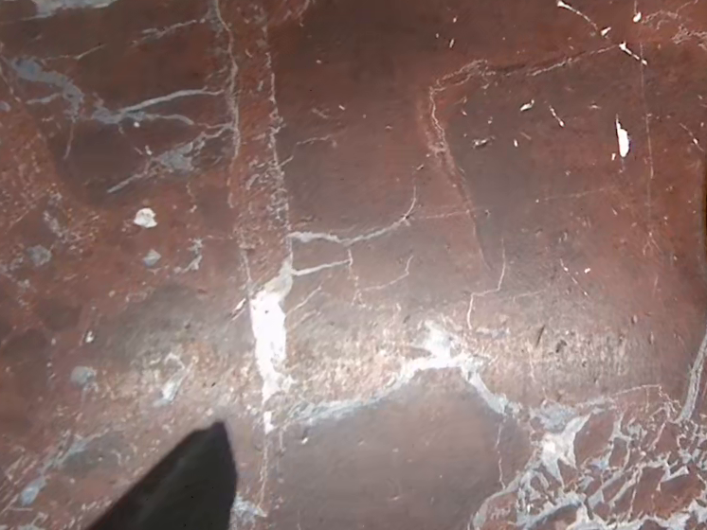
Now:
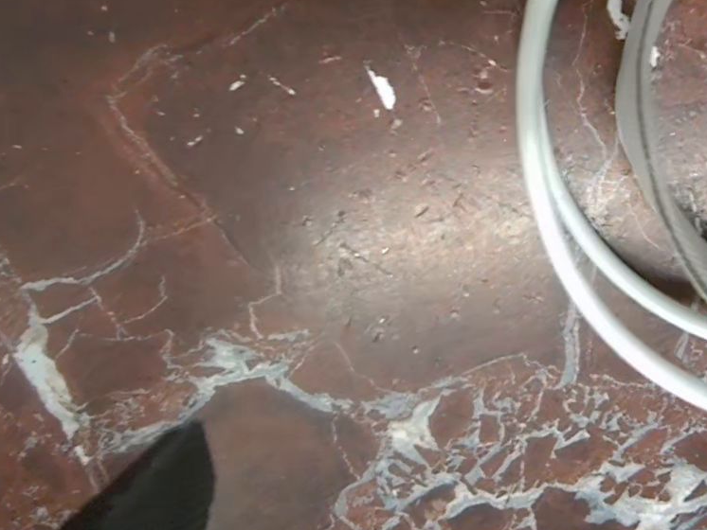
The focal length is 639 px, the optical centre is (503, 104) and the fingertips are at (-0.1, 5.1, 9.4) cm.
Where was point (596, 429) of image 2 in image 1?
[694, 466]
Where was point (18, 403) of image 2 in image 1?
[231, 354]
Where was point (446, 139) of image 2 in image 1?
[652, 190]
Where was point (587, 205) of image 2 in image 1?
out of view
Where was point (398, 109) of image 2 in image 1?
[627, 158]
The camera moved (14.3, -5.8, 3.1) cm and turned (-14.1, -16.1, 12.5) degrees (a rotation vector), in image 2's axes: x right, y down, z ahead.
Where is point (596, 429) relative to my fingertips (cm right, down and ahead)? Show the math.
In image 1: (694, 466)
Lens distortion: small
Without the rotation = (694, 466) rotated by (14.1, 16.1, -12.5) degrees = (946, 247)
Shift in x = 946 - 596 = 350 px
Pixels from centre = 946 - 503 = 443 px
Depth = (focal length * move right - pixels from centre * move ahead) / shift = (639 * 14.3 - 443 * 3.1) / 350 = (9137.7 - 1373.3) / 350 = 7764.4 / 350 = 22.2 cm
Right of the camera ~ 3.2 cm
Down from the camera ~ 10.6 cm
From the fingertips = (right, down, depth) - fingertips = (3.2, 10.6, 22.2) - (-0.1, 5.1, 9.4) = (3.3, 5.5, 12.8) cm
Between the fingers? no
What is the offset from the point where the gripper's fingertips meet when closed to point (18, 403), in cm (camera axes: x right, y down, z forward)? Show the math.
In image 1: (231, 354)
Lens distortion: small
Without the rotation = (231, 354) rotated by (14.1, 16.1, -12.5) degrees = (471, 203)
Shift in x = 471 - 18 = 453 px
Pixels from centre = 471 - 503 = -32 px
Depth = (focal length * move right - pixels from centre * move ahead) / shift = (639 * 14.3 - (-32) * 3.1) / 453 = (9137.7 - (-99.2)) / 453 = 9236.9 / 453 = 20.4 cm
Right of the camera ~ -15.6 cm
Down from the camera ~ 9.0 cm
From the fingertips = (right, down, depth) - fingertips = (-15.6, 9.0, 20.4) - (-0.1, 5.1, 9.4) = (-15.5, 3.9, 11.0) cm
Between the fingers? no
